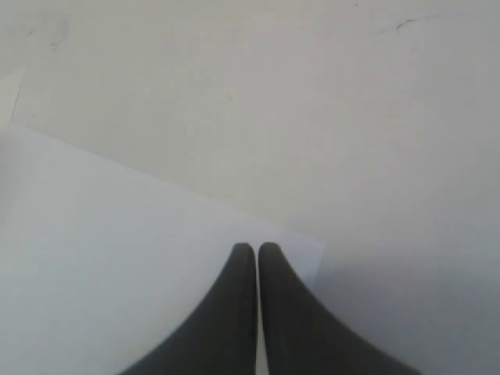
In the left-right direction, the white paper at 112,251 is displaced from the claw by 5.9 centimeters left.
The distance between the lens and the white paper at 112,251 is 16.5 centimeters.
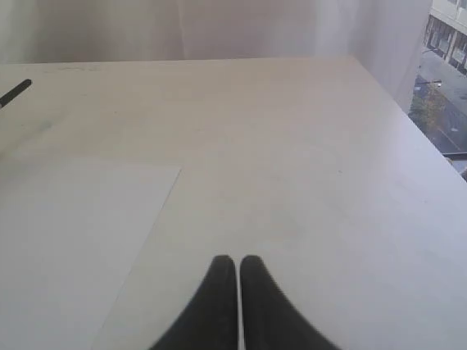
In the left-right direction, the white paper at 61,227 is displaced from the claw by 14.8 centimeters left.
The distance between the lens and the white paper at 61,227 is 35.8 centimeters.
